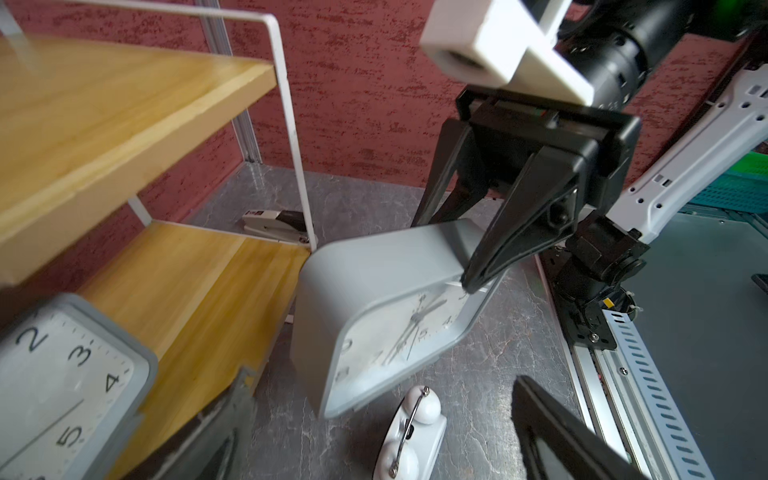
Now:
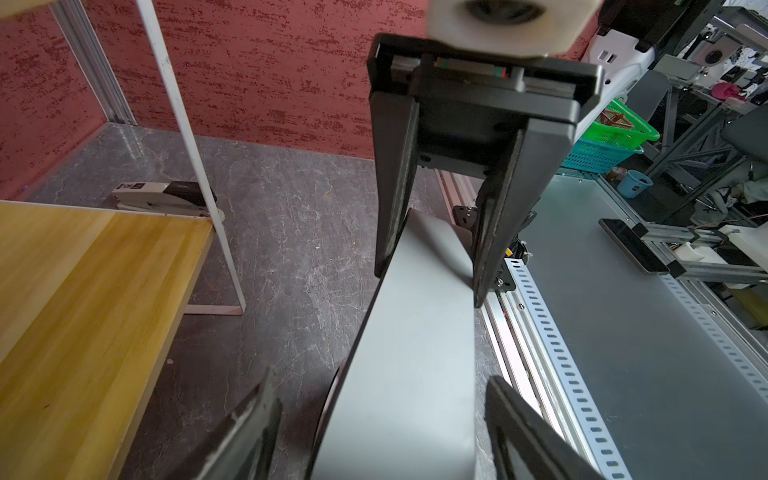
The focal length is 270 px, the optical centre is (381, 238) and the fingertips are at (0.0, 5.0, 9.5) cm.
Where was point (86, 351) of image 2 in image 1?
[220, 341]
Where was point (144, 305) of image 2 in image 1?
[258, 313]
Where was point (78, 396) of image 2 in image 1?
[213, 375]
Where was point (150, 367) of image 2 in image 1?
[259, 363]
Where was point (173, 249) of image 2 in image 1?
[281, 269]
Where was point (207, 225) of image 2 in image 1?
[306, 252]
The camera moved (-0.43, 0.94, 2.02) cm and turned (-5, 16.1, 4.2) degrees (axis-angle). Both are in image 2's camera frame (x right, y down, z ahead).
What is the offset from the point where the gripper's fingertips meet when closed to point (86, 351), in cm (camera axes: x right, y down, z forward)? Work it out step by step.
In image 1: (220, 341)
Lens distortion: small
Without the rotation = (220, 341) rotated by (5, -16.1, -4.2) degrees = (112, 353)
Parallax in x = 112 − 86 = 26 px
Pixels from centre = 112 − 381 = -269 px
Depth = (focal length × move right − pixels from centre × move ahead) ÷ parallax = (270 × (-0.43) − (-269) × 2.02) ÷ 26 = (-116.1 − (-543.38)) ÷ 26 = 427.28 ÷ 26 = 16.4 cm
Right of the camera ≈ -18.0 cm
Down from the camera ≈ 6.4 cm
Offset = (right, down, depth) − fingertips = (-18.0, 6.4, 16.4) − (0.0, 5.0, 9.5) = (-18.0, 1.4, 6.9) cm
If I closed now, would that point be between the fingertips? no
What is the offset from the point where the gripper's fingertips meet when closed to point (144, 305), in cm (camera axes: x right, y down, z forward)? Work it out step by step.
In image 1: (258, 313)
Lens distortion: small
Without the rotation = (258, 313) rotated by (5, -16.1, -4.2) degrees = (161, 313)
Parallax in x = 161 − 144 = 17 px
Pixels from centre = 161 − 381 = -220 px
Depth = (focal length × move right − pixels from centre × move ahead) ÷ parallax = (270 × (-0.43) − (-220) × 2.02) ÷ 17 = (-116.1 − (-444.4)) ÷ 17 = 328.3 ÷ 17 = 19.3 cm
Right of the camera ≈ -17.0 cm
Down from the camera ≈ 4.5 cm
Offset = (right, down, depth) − fingertips = (-17.0, 4.5, 19.3) − (0.0, 5.0, 9.5) = (-17.0, -0.5, 9.8) cm
If I closed now, would that point be between the fingertips? no
